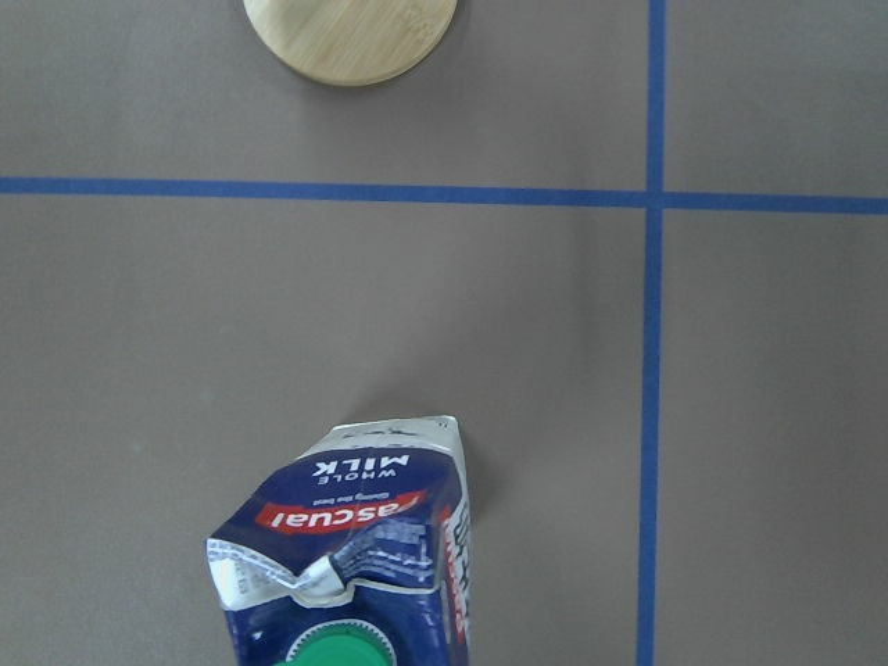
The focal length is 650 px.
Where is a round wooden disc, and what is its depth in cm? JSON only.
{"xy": [340, 42], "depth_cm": 37.7}
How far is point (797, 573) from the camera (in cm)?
37.6
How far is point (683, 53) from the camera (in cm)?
37.9
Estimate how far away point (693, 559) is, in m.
0.377
